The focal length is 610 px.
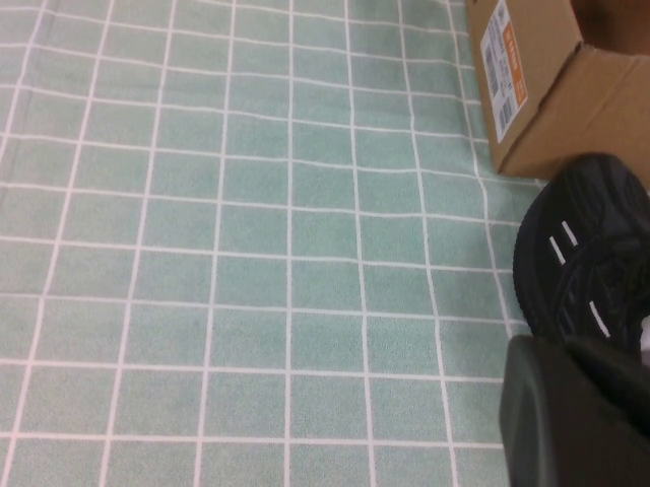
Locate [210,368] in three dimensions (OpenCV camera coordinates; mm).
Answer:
(-64, 68, 357)

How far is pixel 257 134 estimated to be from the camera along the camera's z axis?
0.451 meters

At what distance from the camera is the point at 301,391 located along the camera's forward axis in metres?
0.359

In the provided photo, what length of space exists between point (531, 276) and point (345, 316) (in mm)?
124

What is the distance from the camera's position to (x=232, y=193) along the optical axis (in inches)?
16.57

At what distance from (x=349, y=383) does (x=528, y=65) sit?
0.247 m

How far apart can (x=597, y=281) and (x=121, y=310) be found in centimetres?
27.8

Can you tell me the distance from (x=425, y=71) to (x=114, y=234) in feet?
0.934

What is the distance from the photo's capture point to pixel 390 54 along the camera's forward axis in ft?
1.692

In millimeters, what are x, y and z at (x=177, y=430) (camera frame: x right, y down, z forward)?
(-79, 98, 337)

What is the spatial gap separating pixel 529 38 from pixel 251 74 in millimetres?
205

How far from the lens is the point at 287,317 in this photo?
38.1 centimetres

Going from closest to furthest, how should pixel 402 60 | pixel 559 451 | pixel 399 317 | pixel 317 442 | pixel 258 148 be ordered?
1. pixel 559 451
2. pixel 317 442
3. pixel 399 317
4. pixel 258 148
5. pixel 402 60

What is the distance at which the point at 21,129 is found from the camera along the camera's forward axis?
1.381 feet

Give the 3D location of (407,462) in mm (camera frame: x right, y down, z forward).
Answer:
(49, 119, 347)

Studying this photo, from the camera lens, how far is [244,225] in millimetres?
409

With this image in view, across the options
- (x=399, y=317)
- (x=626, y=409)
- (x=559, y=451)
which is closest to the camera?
(x=559, y=451)

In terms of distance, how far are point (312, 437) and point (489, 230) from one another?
19.6cm

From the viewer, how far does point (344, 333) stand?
381 millimetres

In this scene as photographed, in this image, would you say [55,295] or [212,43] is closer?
[55,295]

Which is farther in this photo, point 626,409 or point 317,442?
point 317,442

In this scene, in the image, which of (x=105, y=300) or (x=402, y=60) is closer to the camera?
(x=105, y=300)

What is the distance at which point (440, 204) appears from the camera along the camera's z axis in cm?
44.3
